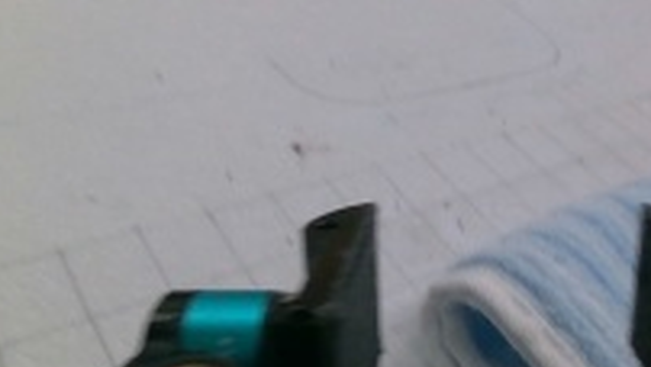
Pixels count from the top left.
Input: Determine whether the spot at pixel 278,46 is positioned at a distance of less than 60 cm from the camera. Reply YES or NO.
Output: YES
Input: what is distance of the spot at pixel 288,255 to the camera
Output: ~19.6 cm
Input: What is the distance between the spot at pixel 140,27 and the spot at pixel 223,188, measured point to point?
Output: ~9.6 cm
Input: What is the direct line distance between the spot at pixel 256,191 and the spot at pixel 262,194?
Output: ~0.3 cm
